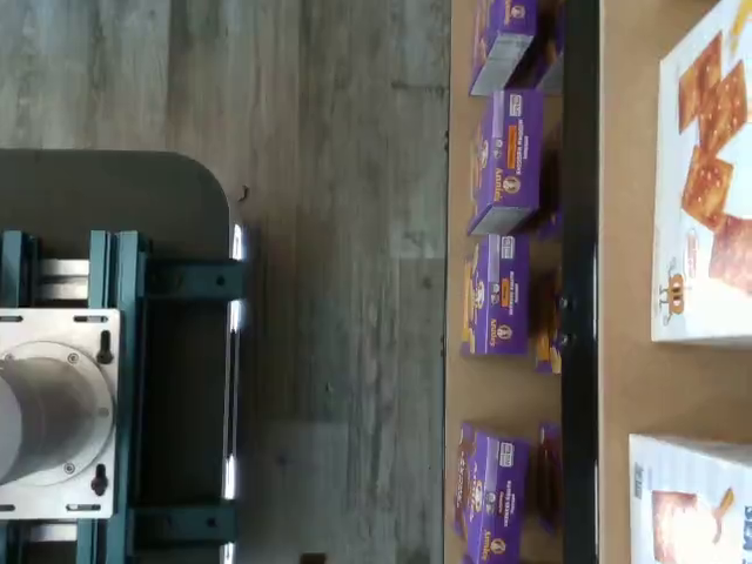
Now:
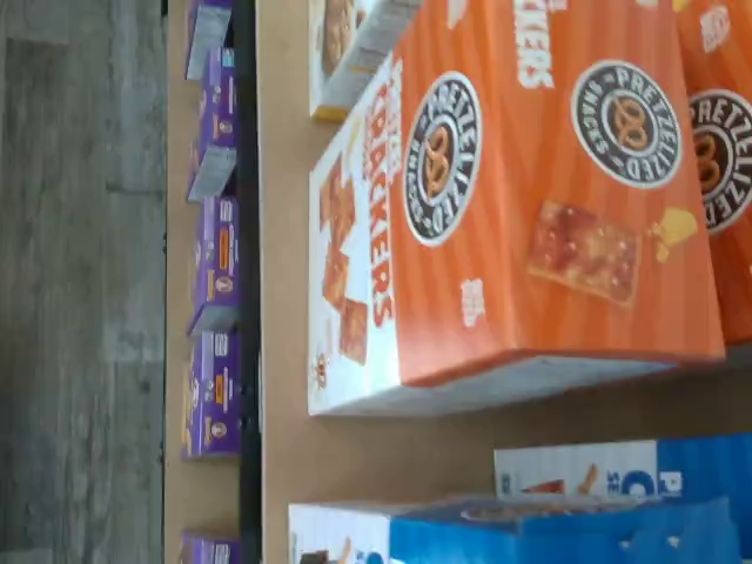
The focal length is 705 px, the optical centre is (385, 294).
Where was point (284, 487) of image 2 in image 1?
[624, 415]
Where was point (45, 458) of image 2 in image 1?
[341, 343]
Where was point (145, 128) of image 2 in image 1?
[428, 21]
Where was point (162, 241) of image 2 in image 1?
[444, 139]
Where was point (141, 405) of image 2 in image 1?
[423, 300]
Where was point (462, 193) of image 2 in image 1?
out of view
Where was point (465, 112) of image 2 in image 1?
out of view
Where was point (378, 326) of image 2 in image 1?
out of view
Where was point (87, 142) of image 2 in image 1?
[374, 40]
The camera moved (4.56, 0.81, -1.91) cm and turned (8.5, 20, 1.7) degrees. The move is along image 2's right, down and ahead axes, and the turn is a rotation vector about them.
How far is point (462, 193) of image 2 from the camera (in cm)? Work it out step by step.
In image 1: out of view, so can't triangulate
Depth by eye ≈ 21.6 cm
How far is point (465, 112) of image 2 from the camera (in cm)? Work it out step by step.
In image 1: out of view, so can't triangulate
Depth by eye ≈ 21.8 cm
